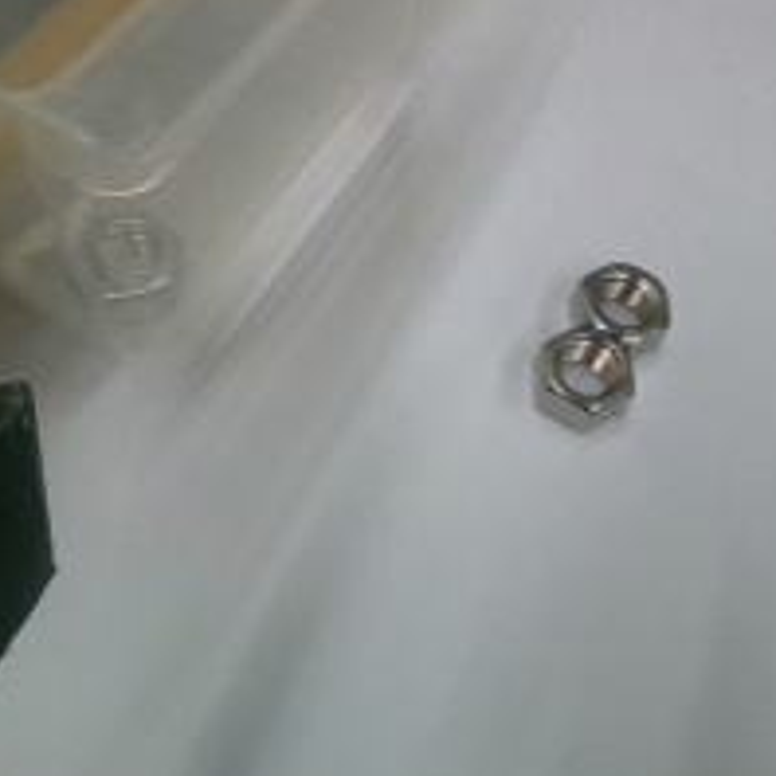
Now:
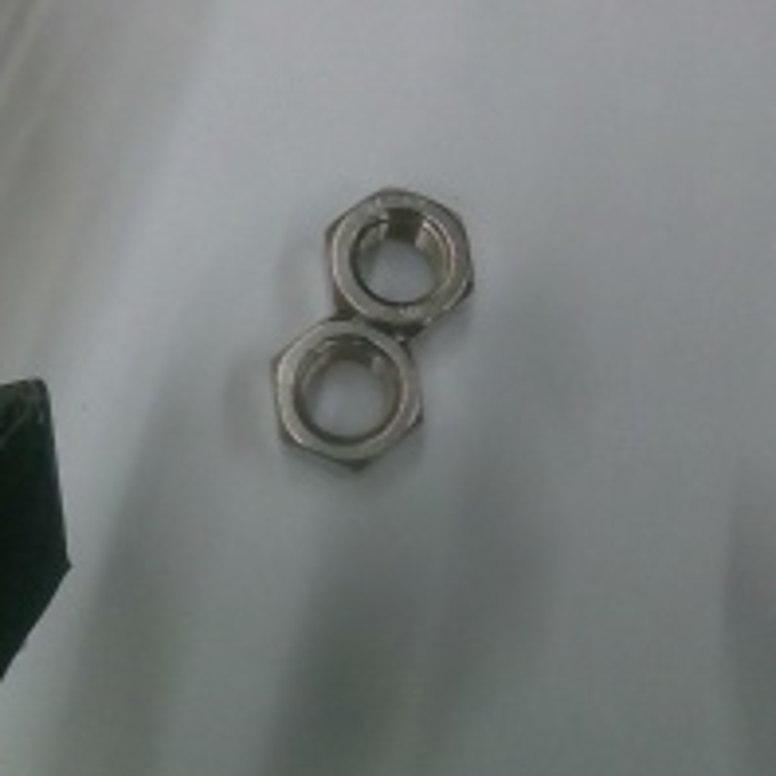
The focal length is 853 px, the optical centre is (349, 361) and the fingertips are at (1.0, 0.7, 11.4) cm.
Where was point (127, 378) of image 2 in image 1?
[443, 350]
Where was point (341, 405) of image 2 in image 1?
[581, 378]
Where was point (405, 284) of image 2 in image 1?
[626, 316]
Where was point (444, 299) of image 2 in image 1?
[650, 328]
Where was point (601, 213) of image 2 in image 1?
[754, 296]
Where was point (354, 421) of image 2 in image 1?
[589, 388]
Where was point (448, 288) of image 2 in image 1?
[653, 322]
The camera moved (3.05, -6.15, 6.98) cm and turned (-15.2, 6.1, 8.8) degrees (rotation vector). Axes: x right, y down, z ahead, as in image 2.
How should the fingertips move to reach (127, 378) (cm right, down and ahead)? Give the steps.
Same point in image 1: (443, 350)
Lens distortion: small
With the camera's turn undone = (443, 350) rotated by (15.2, -6.1, -8.8) degrees = (333, 111)
Shift in y = 111 - 378 = -267 px
Pixels from centre = 111 - 361 = -250 px
Depth = (focal length * move down - pixels from centre * move ahead) / shift = (853 * (-6.15) - (-250) * 6.98) / (-267) = (-5245.95 - (-1745)) / (-267) = -3500.95 / (-267) = 13.1 cm
Right of the camera = (x - centre x) * depth / focal length = (127 - 349) * 13.1 / 853 = -3.4 cm
Down from the camera = (y - centre y) * depth / focal length = (378 - 361) * 13.1 / 853 = 0.3 cm
From the fingertips = (right, down, depth) - fingertips = (-3.4, 0.3, 13.1) - (1.0, 0.7, 11.4) = (-4.4, -0.4, 1.7) cm
If I closed now, would that point be between the fingertips? no
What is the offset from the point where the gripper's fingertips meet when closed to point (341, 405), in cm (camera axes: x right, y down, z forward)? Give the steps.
Same point in image 1: (581, 378)
Lens distortion: small
With the camera's turn undone = (581, 378) rotated by (15.2, -6.1, -8.8) degrees = (474, 121)
Shift in y = 121 - 405 = -284 px
Pixels from centre = 121 - 361 = -240 px
Depth = (focal length * move down - pixels from centre * move ahead) / shift = (853 * (-6.15) - (-240) * 6.98) / (-284) = (-5245.95 - (-1675.2)) / (-284) = -3570.75 / (-284) = 12.6 cm
Right of the camera = (x - centre x) * depth / focal length = (341 - 349) * 12.6 / 853 = -0.1 cm
Down from the camera = (y - centre y) * depth / focal length = (405 - 361) * 12.6 / 853 = 0.6 cm
From the fingertips = (right, down, depth) - fingertips = (-0.1, 0.6, 12.6) - (1.0, 0.7, 11.4) = (-1.1, -0.1, 1.2) cm
If I closed now, would that point be between the fingertips? maybe
